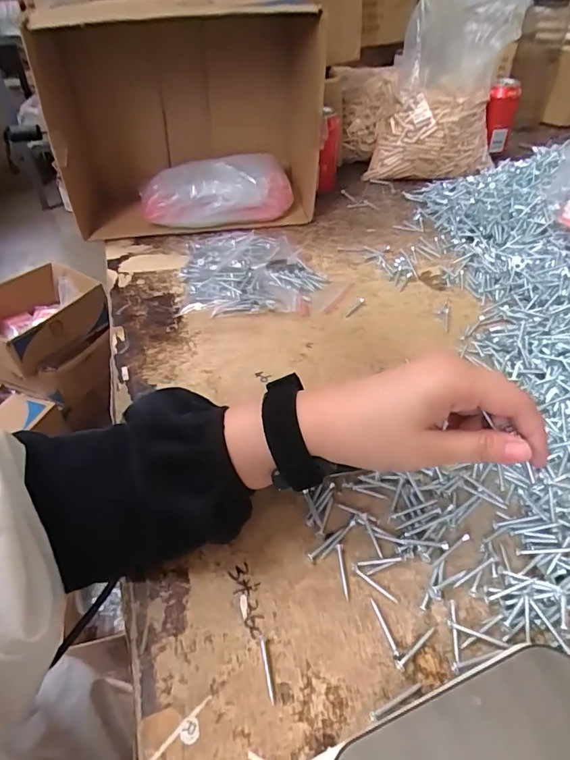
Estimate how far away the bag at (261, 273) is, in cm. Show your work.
Edges: (182, 283), (325, 278)
Physical span ≈ 16.5 cm
Apparent span = √((325 - 182)² + (283 - 278)²) = 143 px
Focal length ≈ 470 px
Distance = focal length × physical span / apparent span = 470 × 16.5 / 143 = 54.2 cm
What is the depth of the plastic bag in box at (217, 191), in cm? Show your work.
Edges: (140, 201), (290, 184)
Physical span ≈ 20.6 cm
Apparent span = √((290 - 140)² + (201 - 184)²) = 151 px
Distance = focal length × physical span / apparent span = 470 × 20.6 / 151 = 64.1 cm
